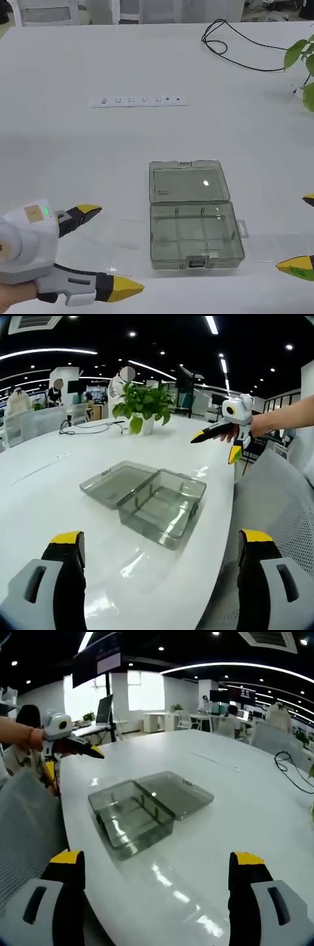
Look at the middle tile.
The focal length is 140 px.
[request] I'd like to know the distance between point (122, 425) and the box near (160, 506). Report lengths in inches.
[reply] It comes to 32.3 inches.
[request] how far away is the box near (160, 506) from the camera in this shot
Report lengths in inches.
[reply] Its depth is about 11.2 inches.
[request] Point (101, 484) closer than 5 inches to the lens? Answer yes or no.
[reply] no
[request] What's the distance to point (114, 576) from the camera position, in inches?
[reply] It's roughly 5.7 inches from the lens.
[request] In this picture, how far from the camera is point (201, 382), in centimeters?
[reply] 458.0 centimeters from the camera.
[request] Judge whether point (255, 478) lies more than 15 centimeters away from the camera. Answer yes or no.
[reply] yes
